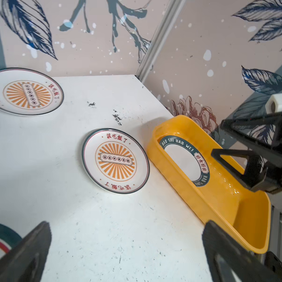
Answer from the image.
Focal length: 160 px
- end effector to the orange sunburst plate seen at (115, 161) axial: 10.9 inches.
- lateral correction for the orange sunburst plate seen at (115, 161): Left.
